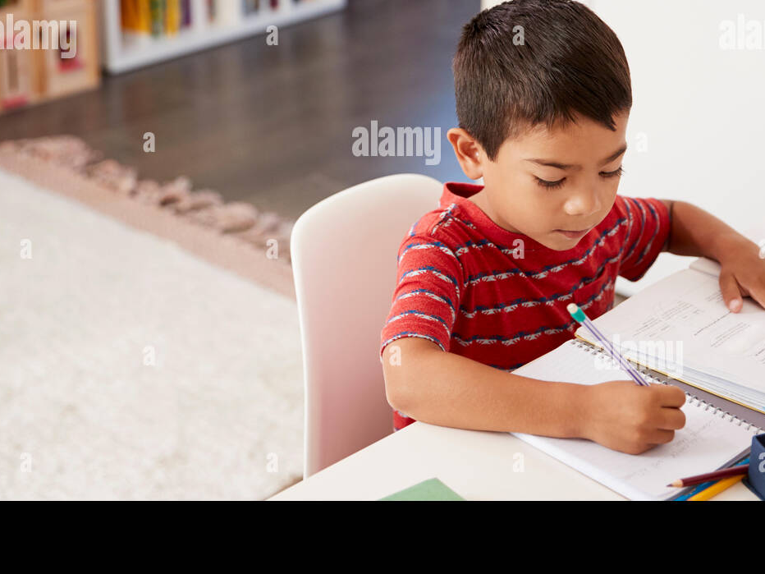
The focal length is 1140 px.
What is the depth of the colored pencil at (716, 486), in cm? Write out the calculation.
Opposite edges: (694, 501), (740, 474)
Actual size across the line of sight ≈ 4.2 cm
Size in pixels = √((740 − 694)² + (501 − 474)²) = 53 px
Distance from the camera = focal length × actual size ÷ size in pixels = 1140 × 4.2 ÷ 53 = 90.3 cm
